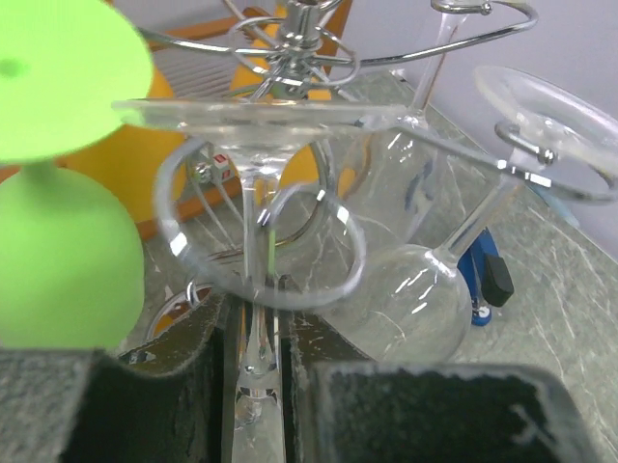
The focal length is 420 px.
I'd like the distance from the camera to the spot at pixel (49, 177). Answer in millimetres. Roughly is fine. Just the number. 155
Let me know the depth of the spot at pixel (563, 270). Answer in millimetres. Roughly is fine. Just the number. 615
Is the spot at pixel (585, 369) nearer the camera than the spot at pixel (394, 54), or is it the reverse? spot at pixel (585, 369)
